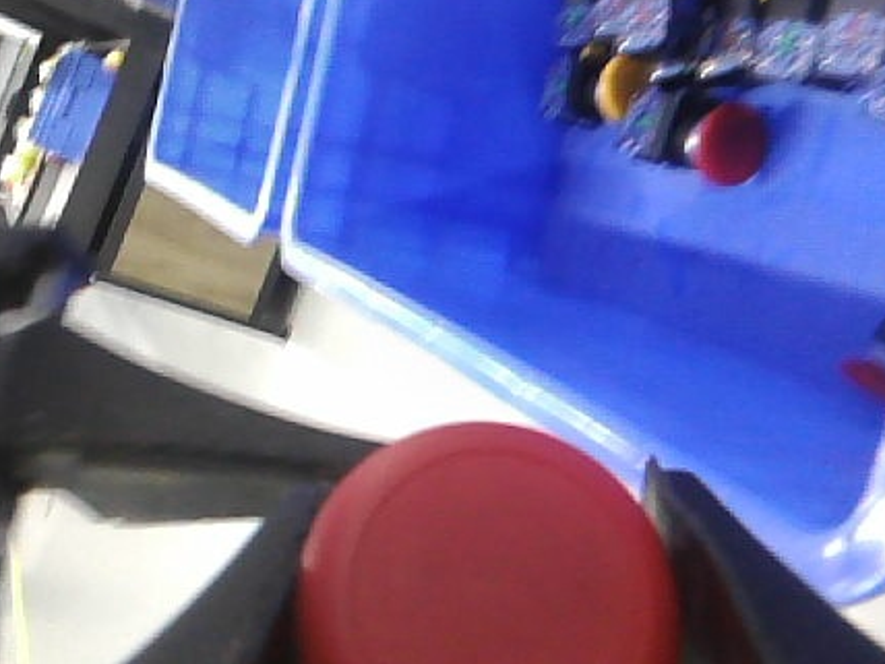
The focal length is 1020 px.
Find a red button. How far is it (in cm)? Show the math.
Position in the image: (489, 613)
Endpoints: (298, 611), (677, 611)
Size in pixels = 677 - 298 = 379 px
True size ≈ 3.6 cm
Depth = focal length · true size / size in pixels = 1020 · 3.6 / 379 = 9.7 cm
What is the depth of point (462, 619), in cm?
9.4
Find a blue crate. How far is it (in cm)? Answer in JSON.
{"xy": [668, 317], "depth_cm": 50.8}
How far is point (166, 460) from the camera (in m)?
0.165
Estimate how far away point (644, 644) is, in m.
0.095
